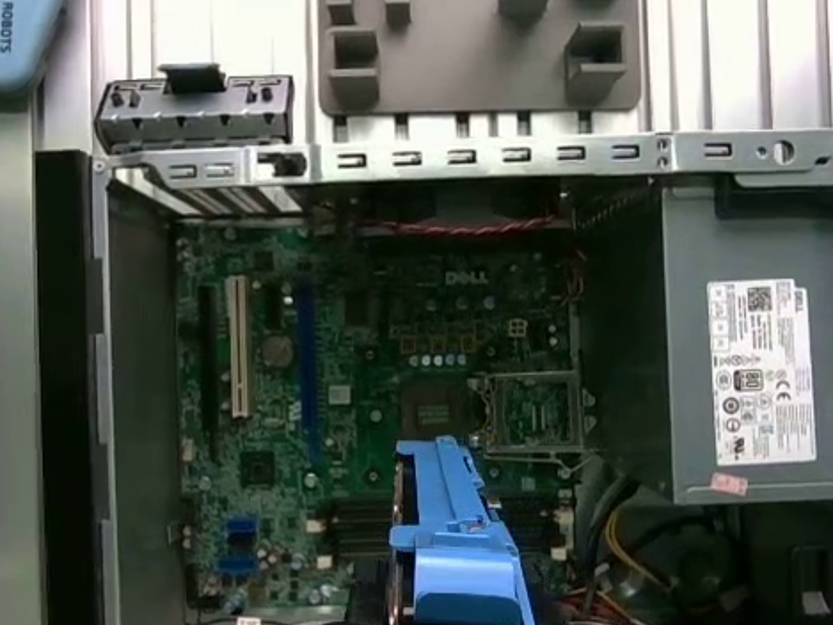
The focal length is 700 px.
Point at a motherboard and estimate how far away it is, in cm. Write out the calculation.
Position in the image: (329, 347)
Edges: (181, 419), (591, 408)
Size in pixels = √((591 - 181)² + (419 - 408)²) = 410 px
Real size ≈ 24.9 cm
Distance from the camera = focal length × real size / size in pixels = 700 × 24.9 / 410 = 42.5 cm
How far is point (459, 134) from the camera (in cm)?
46.4
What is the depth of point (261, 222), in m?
0.413
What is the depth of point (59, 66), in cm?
45.7
